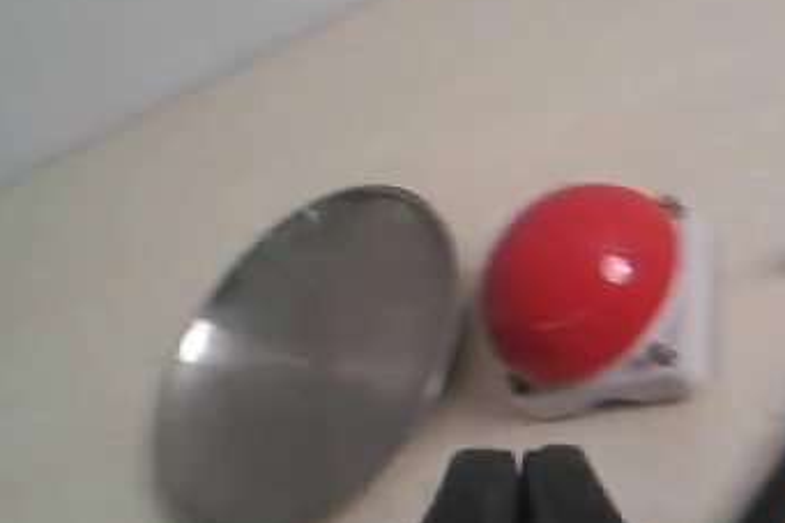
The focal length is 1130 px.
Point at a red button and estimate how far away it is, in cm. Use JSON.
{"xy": [581, 273], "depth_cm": 44.0}
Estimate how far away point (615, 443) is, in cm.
47.4
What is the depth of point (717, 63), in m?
0.546
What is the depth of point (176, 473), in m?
0.604
